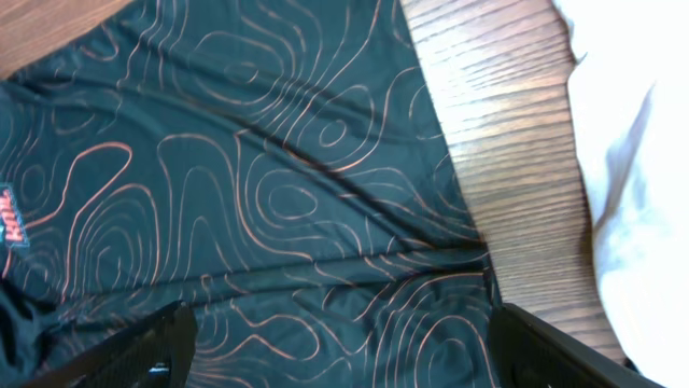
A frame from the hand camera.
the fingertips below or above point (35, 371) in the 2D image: Above.
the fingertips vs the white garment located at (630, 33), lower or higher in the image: Lower.
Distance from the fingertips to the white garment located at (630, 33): 252 millimeters.
